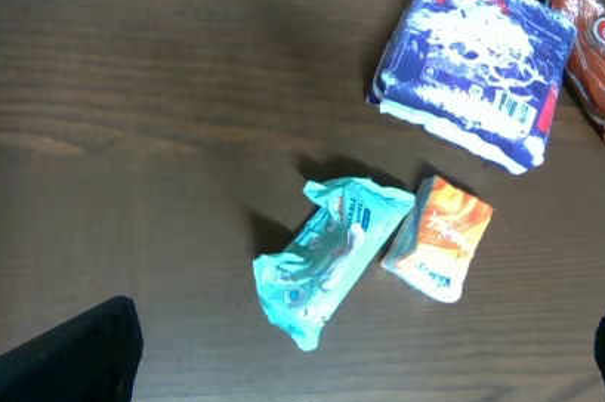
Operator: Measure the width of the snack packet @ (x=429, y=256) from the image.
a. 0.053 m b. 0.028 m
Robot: a
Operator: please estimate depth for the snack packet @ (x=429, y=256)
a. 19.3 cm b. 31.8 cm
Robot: b
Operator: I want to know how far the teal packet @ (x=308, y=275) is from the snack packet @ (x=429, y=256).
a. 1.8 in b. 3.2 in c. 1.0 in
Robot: b
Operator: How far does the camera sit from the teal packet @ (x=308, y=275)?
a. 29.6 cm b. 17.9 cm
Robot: a
